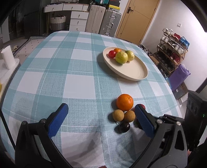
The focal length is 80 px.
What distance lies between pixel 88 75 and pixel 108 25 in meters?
1.594

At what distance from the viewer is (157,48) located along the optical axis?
1.421m

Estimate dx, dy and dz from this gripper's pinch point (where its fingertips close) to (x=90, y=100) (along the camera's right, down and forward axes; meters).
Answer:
(-0.025, 0.011, 0.047)

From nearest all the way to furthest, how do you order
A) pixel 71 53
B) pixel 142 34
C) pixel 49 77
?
pixel 49 77
pixel 71 53
pixel 142 34

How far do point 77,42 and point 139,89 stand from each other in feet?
1.120

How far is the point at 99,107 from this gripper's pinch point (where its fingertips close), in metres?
0.049

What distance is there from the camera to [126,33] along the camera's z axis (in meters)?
1.960

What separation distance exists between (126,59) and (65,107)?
250mm

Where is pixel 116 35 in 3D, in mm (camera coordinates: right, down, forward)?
(427, -1318, 2017)

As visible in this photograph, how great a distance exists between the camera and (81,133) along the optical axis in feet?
0.411

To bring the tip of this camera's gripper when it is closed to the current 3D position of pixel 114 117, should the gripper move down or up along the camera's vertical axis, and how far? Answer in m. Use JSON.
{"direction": "down", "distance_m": 0.040}

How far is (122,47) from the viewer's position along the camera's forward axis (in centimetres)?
44.8

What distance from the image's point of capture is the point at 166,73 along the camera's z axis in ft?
4.082

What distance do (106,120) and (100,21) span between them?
5.588 ft

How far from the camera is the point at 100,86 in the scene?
21.2 centimetres

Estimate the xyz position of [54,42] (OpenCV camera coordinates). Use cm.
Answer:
(-23.1, -19.2, 30.9)

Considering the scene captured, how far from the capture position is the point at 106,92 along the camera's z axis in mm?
204

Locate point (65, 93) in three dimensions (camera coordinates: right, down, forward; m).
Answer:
(-0.083, 0.030, 0.170)

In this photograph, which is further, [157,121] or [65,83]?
[65,83]

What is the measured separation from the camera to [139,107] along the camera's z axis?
9.7cm

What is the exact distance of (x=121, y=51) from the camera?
0.273 metres

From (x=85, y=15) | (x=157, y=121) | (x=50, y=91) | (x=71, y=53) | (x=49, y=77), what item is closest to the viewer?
(x=157, y=121)

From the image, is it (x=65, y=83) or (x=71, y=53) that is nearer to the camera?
(x=65, y=83)

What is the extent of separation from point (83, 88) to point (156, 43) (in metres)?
2.400

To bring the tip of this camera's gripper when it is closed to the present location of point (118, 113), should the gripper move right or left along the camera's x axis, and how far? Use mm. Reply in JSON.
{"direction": "right", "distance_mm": 34}

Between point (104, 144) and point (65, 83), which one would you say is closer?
point (104, 144)

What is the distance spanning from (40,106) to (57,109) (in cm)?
9.2
